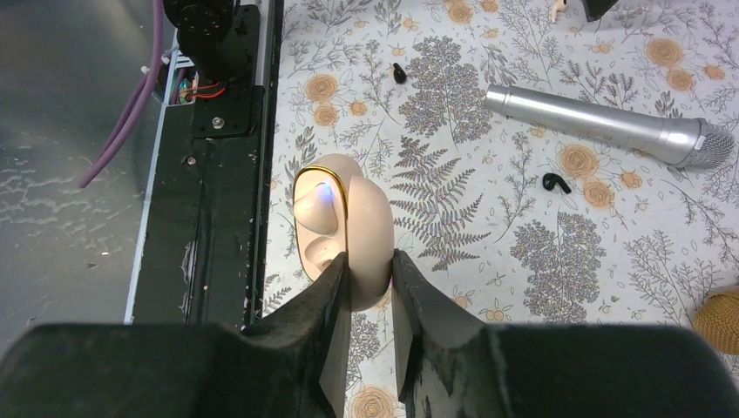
If we only count the gripper's forward direction, how far is the floral cloth at column 629, row 243 from the fingertips?
Answer: 13.2 cm
By how much, and which way, is the floral cloth at column 629, row 243 off to the side of the gripper?
Answer: 25.3 cm to the right
Which is closest to the gripper fingers — the beige oval charging case at column 342, row 212 or the silver mic at column 686, row 141?
Answer: the beige oval charging case
